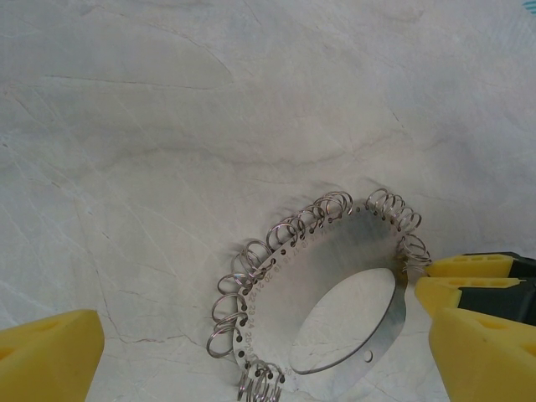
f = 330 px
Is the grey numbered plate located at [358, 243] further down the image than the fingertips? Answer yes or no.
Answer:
No.
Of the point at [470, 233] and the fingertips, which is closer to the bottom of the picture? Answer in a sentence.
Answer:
The fingertips are nearer the bottom of the picture than the point at [470, 233].
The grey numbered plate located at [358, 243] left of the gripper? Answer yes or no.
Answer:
no
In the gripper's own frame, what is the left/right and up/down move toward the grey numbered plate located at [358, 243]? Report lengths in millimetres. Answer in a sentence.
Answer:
To center the grey numbered plate located at [358, 243] on the tool axis, the gripper moves 76 mm to the right and 73 mm down.
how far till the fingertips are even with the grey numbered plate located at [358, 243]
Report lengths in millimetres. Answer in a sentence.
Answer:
Only counting the approach direction, the grey numbered plate located at [358, 243] is forward of the fingertip plane by 155 mm.
